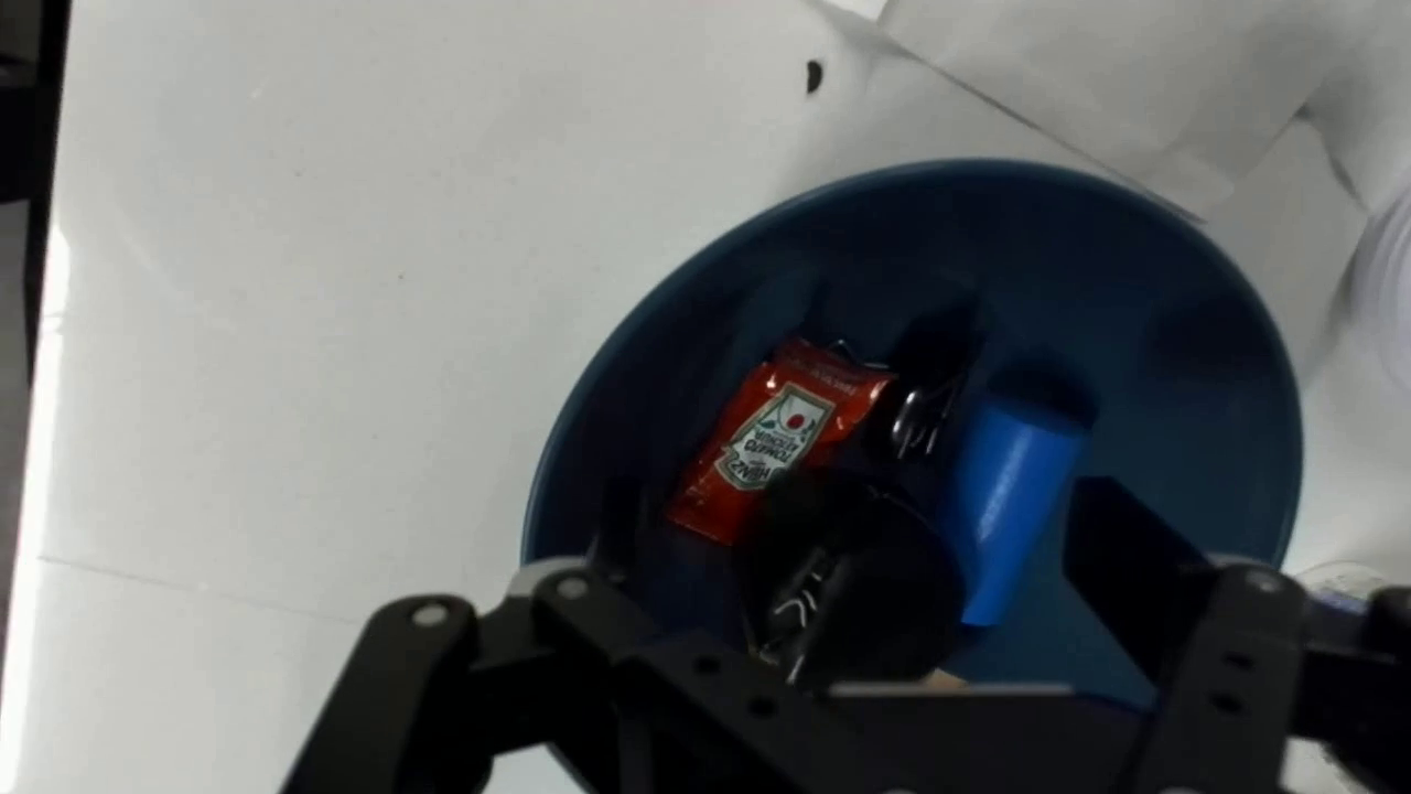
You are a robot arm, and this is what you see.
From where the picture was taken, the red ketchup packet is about 211 mm away.
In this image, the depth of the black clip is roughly 211 mm.
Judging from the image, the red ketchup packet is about 64 mm long.
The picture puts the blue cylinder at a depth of 209 mm.
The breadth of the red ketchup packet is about 25 mm.
